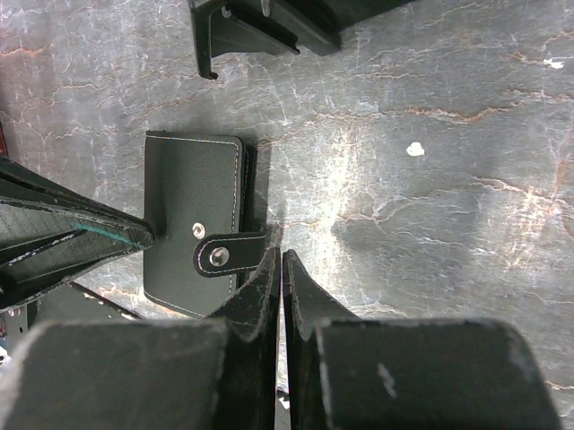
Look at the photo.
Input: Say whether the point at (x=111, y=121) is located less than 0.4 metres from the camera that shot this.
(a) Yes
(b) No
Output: (a) Yes
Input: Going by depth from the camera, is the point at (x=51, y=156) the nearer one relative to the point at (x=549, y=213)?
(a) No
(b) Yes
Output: (a) No
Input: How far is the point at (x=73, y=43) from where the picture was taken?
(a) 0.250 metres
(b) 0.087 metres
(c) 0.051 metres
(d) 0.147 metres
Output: (a) 0.250 metres
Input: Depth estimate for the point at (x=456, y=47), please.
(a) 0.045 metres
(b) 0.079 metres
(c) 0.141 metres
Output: (c) 0.141 metres
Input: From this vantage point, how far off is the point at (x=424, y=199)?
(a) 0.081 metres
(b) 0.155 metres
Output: (b) 0.155 metres
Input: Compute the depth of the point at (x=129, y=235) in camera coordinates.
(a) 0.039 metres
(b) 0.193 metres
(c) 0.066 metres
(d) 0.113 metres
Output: (b) 0.193 metres
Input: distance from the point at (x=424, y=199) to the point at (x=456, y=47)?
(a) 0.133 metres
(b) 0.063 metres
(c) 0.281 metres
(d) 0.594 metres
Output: (b) 0.063 metres
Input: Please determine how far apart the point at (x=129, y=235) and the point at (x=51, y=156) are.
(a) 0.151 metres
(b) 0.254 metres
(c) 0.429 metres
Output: (a) 0.151 metres
